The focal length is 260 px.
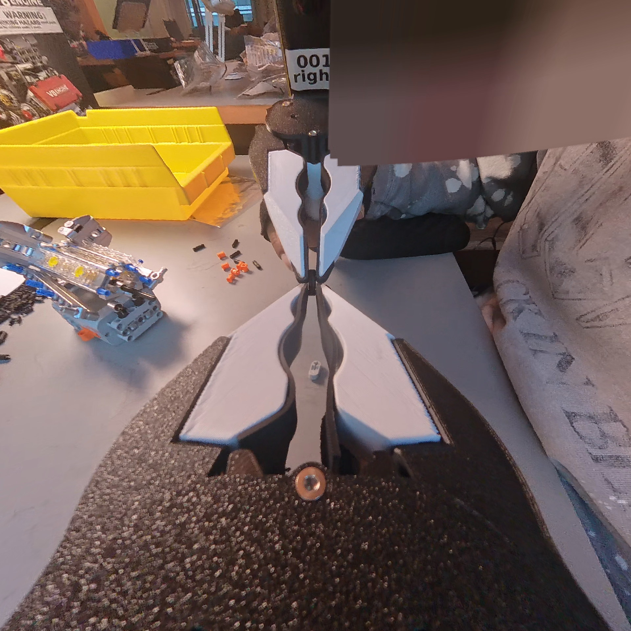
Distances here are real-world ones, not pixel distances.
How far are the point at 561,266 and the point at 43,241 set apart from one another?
0.410 meters

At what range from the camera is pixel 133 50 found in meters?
2.342

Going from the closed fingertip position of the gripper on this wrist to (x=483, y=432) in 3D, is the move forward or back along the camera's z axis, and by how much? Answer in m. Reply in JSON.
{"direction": "back", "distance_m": 0.087}

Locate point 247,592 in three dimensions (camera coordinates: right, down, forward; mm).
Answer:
(-10, 41, 39)

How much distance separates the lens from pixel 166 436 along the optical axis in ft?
0.211

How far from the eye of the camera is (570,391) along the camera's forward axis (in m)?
0.172

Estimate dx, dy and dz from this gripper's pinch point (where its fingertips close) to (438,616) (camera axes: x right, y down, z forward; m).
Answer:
(0.018, 0.057, -0.115)

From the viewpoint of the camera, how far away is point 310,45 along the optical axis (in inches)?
6.78

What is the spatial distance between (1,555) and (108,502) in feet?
0.609

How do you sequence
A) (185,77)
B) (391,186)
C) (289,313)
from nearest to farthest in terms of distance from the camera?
(289,313)
(391,186)
(185,77)

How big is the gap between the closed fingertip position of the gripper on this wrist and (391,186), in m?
0.210

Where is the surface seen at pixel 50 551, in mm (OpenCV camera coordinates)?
(-146, 130, 146)

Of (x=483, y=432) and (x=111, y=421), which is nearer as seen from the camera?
(x=483, y=432)

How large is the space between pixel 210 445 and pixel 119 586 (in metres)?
0.026

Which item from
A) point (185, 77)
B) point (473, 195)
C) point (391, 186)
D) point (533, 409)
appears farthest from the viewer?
point (185, 77)

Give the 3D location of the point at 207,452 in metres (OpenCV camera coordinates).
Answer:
(-0.025, 0.032, 0.061)

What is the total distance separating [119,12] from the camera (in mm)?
2210

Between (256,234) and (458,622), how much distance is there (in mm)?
379

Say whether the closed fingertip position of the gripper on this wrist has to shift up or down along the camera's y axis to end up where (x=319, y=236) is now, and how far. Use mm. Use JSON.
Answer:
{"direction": "up", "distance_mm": 31}

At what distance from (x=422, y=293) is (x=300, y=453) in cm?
19.6

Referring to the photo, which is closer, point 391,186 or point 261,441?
point 261,441

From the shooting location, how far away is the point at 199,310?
0.888ft

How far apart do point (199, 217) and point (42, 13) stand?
1.415 feet

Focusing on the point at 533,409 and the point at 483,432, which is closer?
the point at 483,432

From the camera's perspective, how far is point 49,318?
268 mm

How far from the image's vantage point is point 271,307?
0.113 meters

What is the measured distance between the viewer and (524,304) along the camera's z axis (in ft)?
0.723
